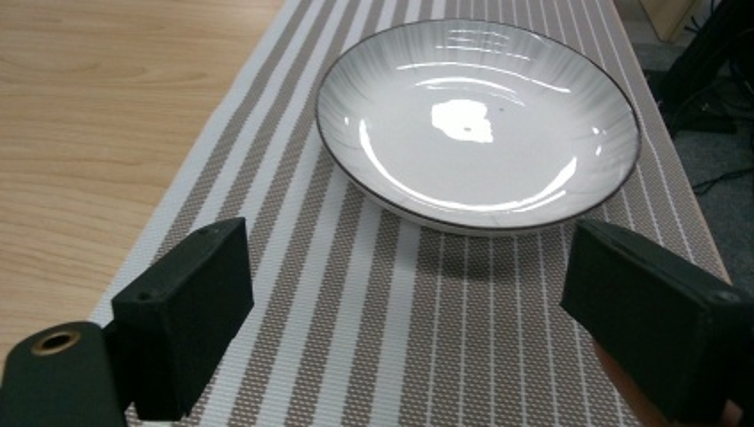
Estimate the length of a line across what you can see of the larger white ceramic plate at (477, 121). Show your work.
Actual size ≈ 17.5 cm
Opposite edges: (319, 127), (637, 127)
Apparent size = 637 - 319 = 318 px
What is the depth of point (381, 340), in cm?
17.5
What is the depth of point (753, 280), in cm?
90.9
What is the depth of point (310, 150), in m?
0.247
